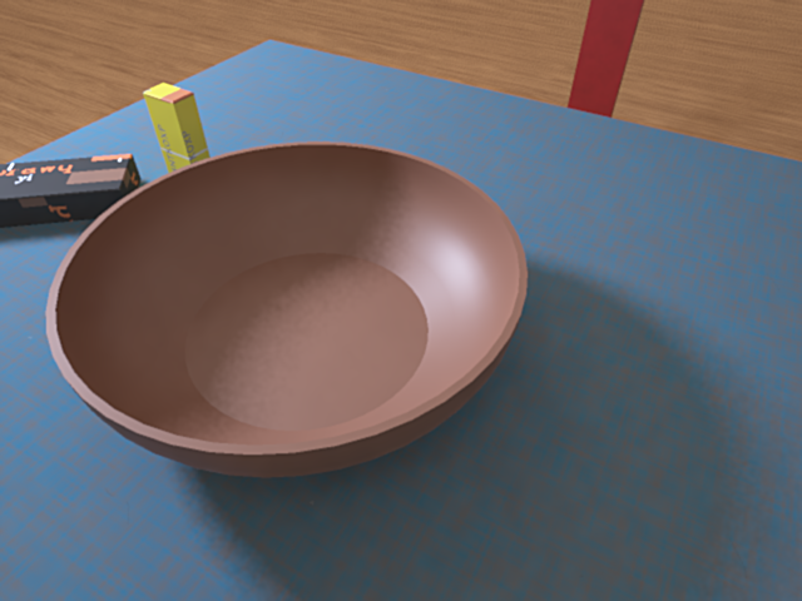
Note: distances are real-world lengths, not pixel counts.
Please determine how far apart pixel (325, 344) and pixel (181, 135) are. 17 cm
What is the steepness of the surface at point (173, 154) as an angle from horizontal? 90°
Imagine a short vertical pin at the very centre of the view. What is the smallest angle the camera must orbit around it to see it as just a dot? 46°
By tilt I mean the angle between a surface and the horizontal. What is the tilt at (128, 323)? 42°
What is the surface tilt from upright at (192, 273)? 56°
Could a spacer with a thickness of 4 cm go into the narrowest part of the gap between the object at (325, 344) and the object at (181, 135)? yes
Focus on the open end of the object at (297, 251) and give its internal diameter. 19 cm
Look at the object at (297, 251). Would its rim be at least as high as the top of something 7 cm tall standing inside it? no
